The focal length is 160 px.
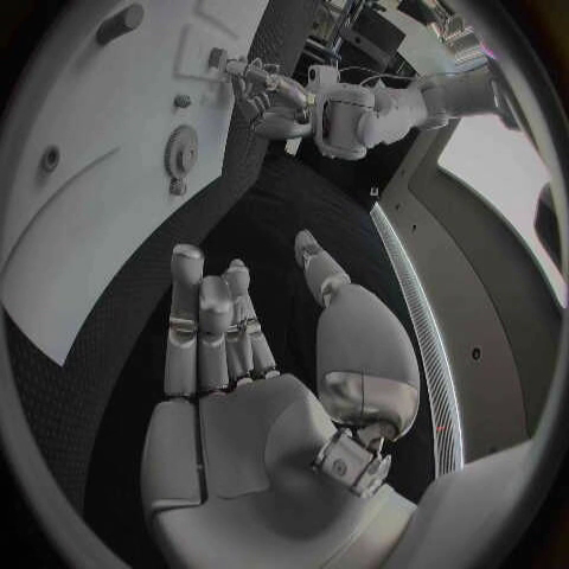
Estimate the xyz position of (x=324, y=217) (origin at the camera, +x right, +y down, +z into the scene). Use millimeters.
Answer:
(439, -524, 1509)

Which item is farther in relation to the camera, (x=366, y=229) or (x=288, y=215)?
(x=366, y=229)

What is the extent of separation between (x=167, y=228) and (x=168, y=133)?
128mm

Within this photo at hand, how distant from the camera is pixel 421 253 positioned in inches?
54.33

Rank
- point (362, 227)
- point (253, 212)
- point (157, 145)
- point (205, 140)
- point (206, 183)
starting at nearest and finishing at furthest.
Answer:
point (157, 145) → point (205, 140) → point (206, 183) → point (253, 212) → point (362, 227)

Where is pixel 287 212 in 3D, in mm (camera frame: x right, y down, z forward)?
(60, -462, 1261)

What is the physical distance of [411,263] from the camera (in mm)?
1488

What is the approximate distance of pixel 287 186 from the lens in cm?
155.0

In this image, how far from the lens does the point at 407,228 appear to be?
65.84 inches

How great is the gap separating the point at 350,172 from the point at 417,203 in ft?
3.654

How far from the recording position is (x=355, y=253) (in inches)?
55.01

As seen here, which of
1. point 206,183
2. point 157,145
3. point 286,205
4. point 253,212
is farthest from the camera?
point 286,205

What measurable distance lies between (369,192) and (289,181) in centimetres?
158.1

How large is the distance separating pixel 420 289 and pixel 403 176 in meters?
1.632

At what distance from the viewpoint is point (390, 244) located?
185.8 cm

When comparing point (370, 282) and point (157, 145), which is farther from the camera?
point (370, 282)

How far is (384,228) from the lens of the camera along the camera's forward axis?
2062mm

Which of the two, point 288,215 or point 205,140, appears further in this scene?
point 288,215

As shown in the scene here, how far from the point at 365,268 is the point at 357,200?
159.9 cm

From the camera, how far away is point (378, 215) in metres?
2.275

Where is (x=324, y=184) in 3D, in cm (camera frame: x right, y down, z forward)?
(65.5, -117.6, 215.4)

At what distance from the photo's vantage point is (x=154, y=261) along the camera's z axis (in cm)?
21.2
